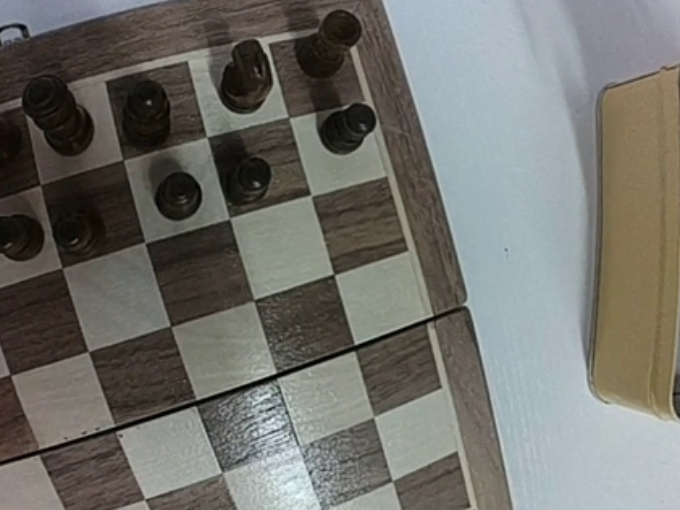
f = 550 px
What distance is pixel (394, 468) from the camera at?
0.209 metres
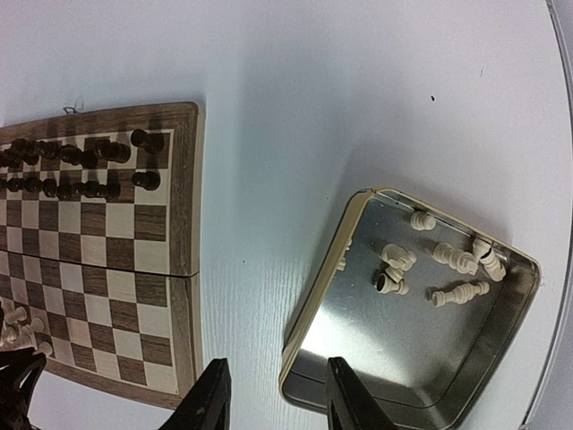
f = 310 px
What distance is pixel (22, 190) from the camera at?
0.248 metres
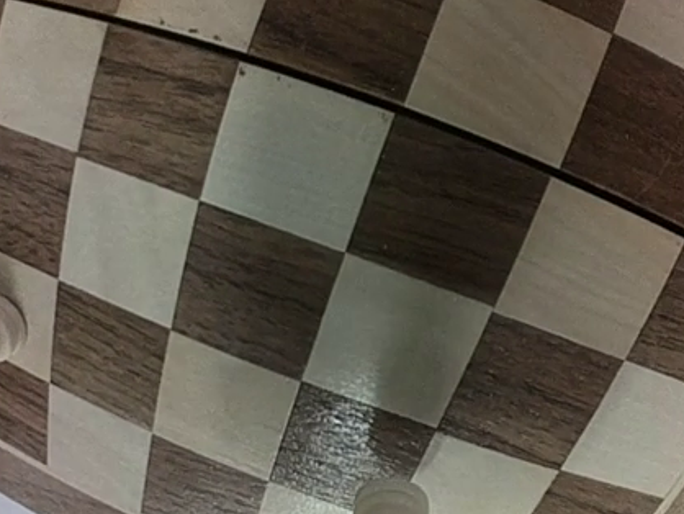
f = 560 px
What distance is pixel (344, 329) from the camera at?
0.112 metres
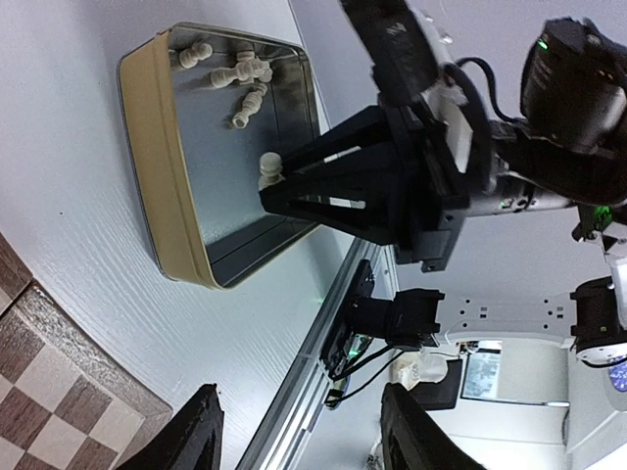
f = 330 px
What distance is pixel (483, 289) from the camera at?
0.621 metres
